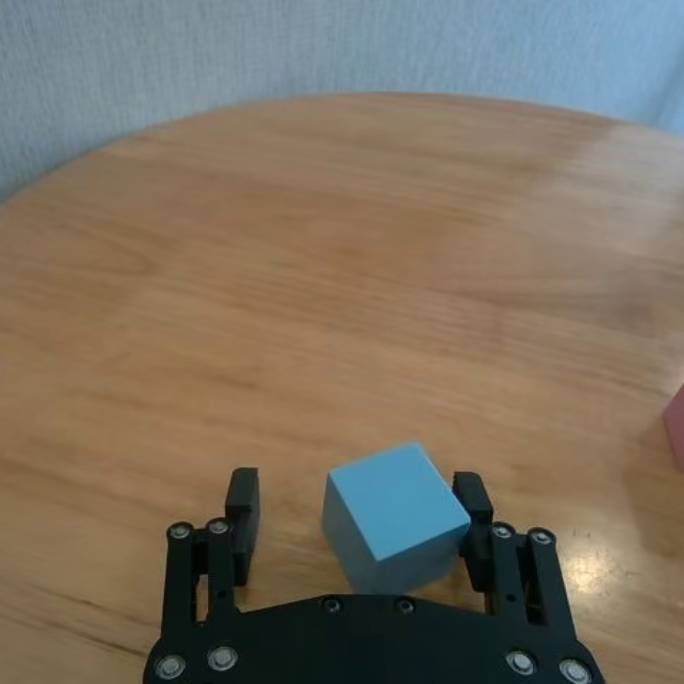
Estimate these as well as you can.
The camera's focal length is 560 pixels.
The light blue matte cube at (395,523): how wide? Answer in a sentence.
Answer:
To fit around the light blue matte cube at (395,523), the fingers should spread 4cm.
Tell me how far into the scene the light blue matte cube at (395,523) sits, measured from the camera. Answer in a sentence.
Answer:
In camera coordinates, the light blue matte cube at (395,523) has a depth of 15cm.
